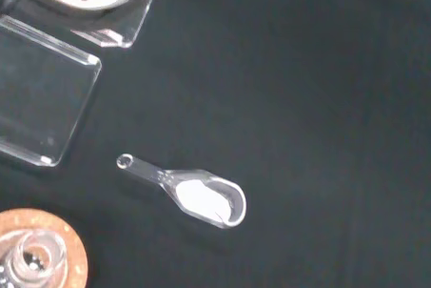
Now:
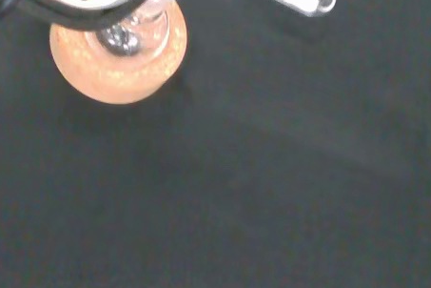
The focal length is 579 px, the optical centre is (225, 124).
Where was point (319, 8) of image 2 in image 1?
[231, 218]
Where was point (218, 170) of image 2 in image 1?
out of view
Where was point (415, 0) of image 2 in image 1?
[327, 201]
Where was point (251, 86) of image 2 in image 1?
out of view
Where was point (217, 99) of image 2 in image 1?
out of view
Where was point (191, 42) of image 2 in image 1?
[98, 265]
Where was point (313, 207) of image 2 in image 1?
out of view
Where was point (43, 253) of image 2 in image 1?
out of view
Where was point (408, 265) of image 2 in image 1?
out of view
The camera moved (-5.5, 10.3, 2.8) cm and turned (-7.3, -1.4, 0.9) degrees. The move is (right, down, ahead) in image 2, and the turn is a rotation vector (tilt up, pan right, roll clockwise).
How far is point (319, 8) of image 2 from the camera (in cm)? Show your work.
Match in image 1: (231, 218)
Lens distortion: small
Without the rotation = (231, 218) rotated by (7.3, 1.4, -0.9) degrees = (246, 143)
Disparity in y = 143 − 8 = 135 px
Pixels from centre = 143 − 124 = 19 px
Depth = (focal length × move down − pixels from centre × move ahead) / disparity = (579 × 10.3 − 19 × 2.8) / 135 = (5963.7 − 53.2) / 135 = 5910.5 / 135 = 43.8 cm
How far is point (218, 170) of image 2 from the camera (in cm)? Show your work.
Match in image 1: out of view, so can't triangulate
Depth by eye ≈ 38.0 cm
